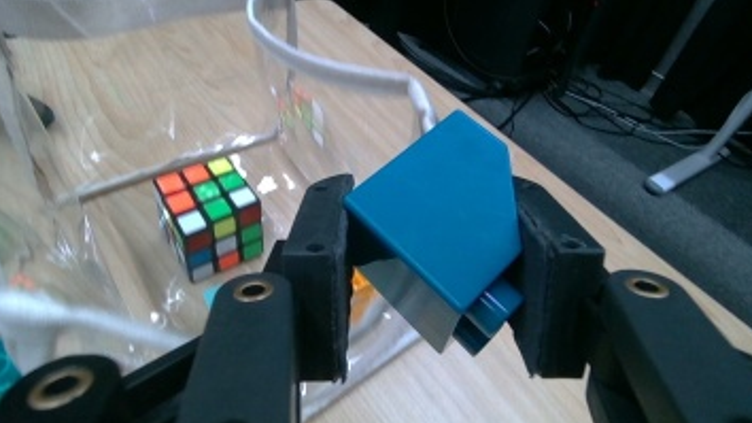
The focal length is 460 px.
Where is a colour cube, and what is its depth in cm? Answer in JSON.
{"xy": [209, 202], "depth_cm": 30.7}
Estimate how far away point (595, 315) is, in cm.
6.9
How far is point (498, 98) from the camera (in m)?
1.842
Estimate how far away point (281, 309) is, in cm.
6.4
